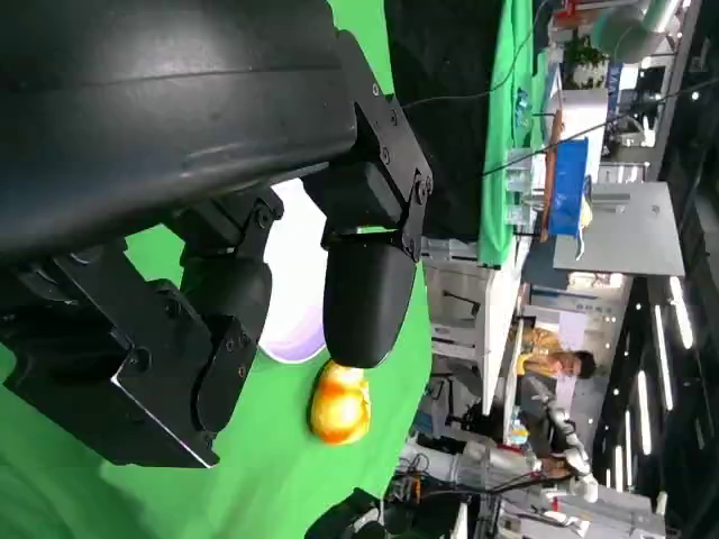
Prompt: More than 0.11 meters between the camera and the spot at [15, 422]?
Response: Yes.

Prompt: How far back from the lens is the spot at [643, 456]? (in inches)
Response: Close to 181 inches.

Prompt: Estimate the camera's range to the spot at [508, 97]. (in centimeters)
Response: That's 93 centimeters.

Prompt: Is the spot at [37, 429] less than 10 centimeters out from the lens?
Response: No.

